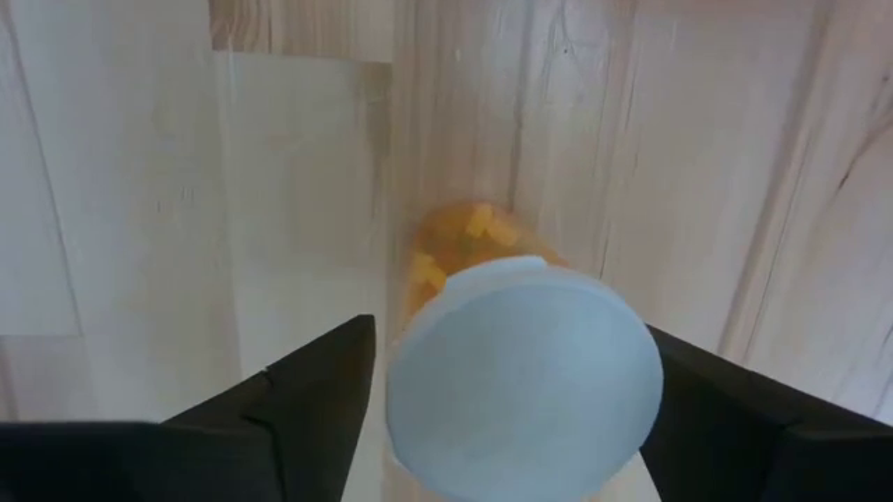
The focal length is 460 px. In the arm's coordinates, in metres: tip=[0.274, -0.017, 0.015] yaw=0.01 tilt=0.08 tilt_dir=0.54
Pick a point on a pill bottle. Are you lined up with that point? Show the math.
Pill bottle: pixel (519, 366)
Spot straight below the gripper: (489, 330)
Gap right in the picture ≈ -0.002 m
Gap up in the picture ≈ 0.013 m (measured in the arm's xy plane; from this camera angle, the point appears below the landing spot)
Picture right, in the arm's axes = (cos(yaw), sin(yaw)) = (cos(0.01), sin(0.01)) = (1.000, 0.010)
Picture up, in the arm's axes = (-sin(yaw), cos(yaw)) = (-0.010, 1.000)
Move = gap right × picture right + gap up × picture up = -0.002 × (1.000, 0.010) + 0.013 × (-0.010, 1.000) = (-0.002, 0.013) m
New position = tip + move = (0.274, -0.017) + (-0.002, 0.013) = (0.272, -0.004) m
Length of the move = √((-0.002)² + 0.013²) = 0.013 m
Lined up (within 0.02 m)? 0.013 < 0.02, so yes
